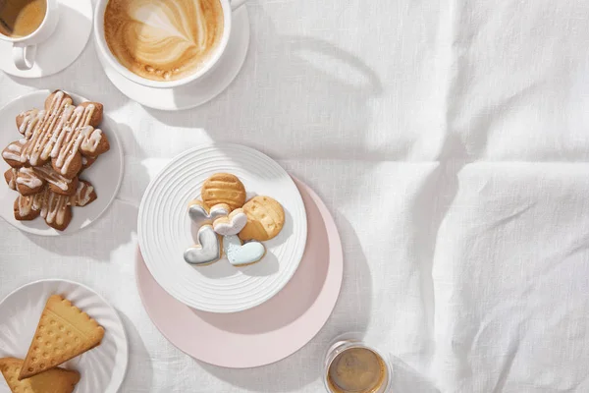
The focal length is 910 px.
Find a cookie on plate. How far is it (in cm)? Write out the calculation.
Location: (60, 337)
Endpoints: (19, 376), (84, 312)
Size in pixels = sqrt((84 - 19)**2 + (376 - 312)**2) = 91 px
True size ~ 9.3 cm
Distance = focal length * true size / size in pixels = 910 * 9.3 / 91 = 93.0 cm
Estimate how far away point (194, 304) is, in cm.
90.5
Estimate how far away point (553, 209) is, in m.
0.934
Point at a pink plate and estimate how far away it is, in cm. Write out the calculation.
Location: (264, 318)
Endpoints: (174, 344), (343, 265)
Size in pixels = sqrt((343 - 174)**2 + (344 - 265)**2) = 187 px
True size ~ 18.7 cm
Distance = focal length * true size / size in pixels = 910 * 18.7 / 187 = 91.0 cm
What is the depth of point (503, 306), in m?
0.941
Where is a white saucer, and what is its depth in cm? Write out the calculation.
Location: (179, 228)
Endpoints: (171, 161), (265, 301)
Size in pixels = sqrt((265 - 171)**2 + (301 - 161)**2) = 169 px
True size ~ 16.7 cm
Distance = focal length * true size / size in pixels = 910 * 16.7 / 169 = 89.9 cm
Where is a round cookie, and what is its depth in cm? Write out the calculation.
Location: (262, 219)
Endpoints: (251, 239), (273, 199)
Size in pixels = sqrt((273 - 251)**2 + (239 - 199)**2) = 46 px
True size ~ 4.4 cm
Distance = focal length * true size / size in pixels = 910 * 4.4 / 46 = 87.0 cm
